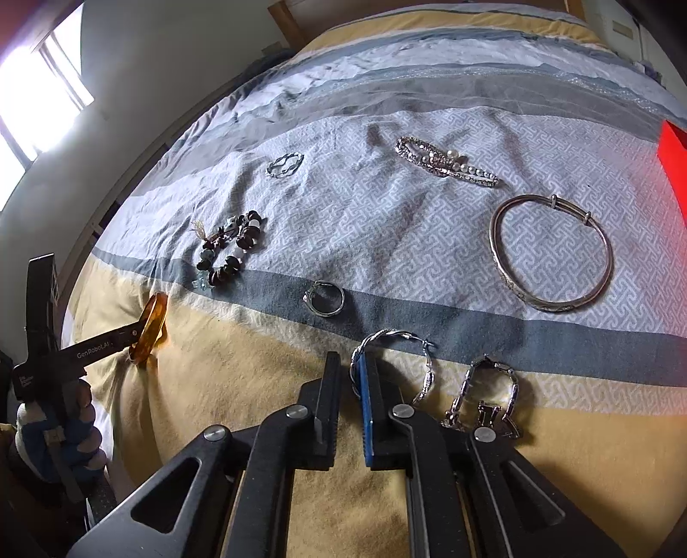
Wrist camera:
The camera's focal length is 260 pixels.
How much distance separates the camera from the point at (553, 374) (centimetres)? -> approx. 7.8 cm
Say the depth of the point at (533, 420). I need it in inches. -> approx. 2.9 in
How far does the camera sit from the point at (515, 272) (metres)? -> approx. 0.105 m
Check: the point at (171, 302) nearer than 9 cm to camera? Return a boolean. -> false
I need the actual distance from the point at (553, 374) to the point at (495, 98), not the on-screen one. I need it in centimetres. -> approx. 24.7 cm
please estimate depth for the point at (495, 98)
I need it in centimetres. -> approx. 17.5 cm
